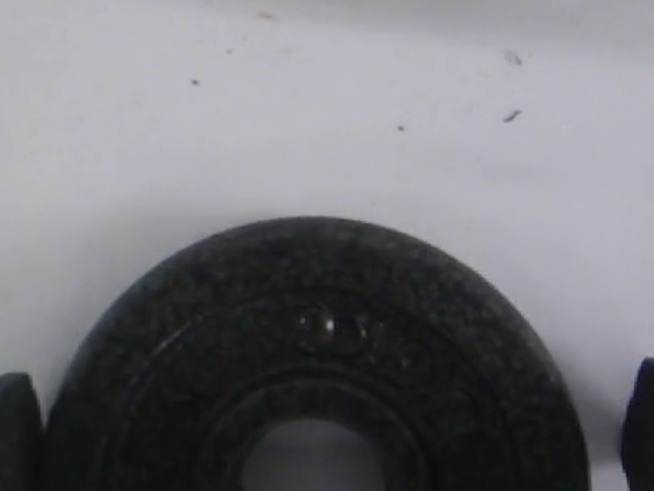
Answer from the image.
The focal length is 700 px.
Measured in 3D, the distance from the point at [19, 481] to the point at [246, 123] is 3 inches.
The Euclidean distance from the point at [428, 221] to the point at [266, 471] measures 2 inches.
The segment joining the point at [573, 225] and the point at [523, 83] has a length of 1 inch.
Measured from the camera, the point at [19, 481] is 4 inches away.
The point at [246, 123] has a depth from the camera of 5 inches.
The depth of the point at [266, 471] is 5 inches.
